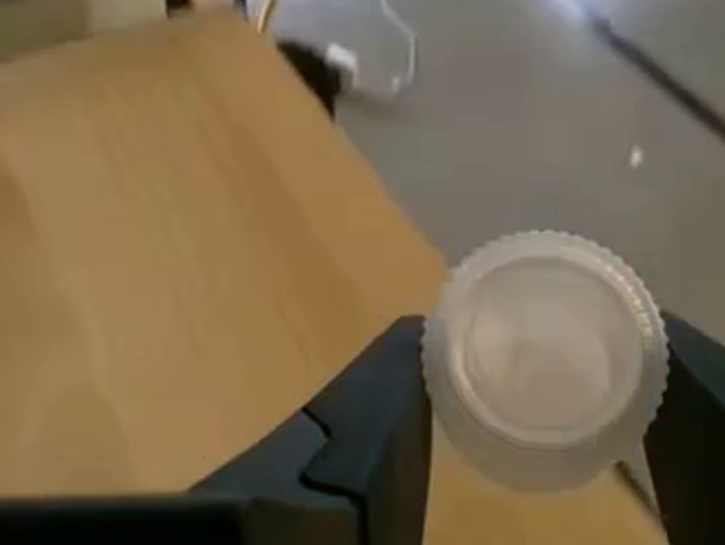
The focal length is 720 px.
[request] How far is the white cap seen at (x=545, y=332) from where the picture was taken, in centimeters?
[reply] Looks like 9.1 cm.
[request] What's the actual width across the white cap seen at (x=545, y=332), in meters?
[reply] Something like 0.030 m.
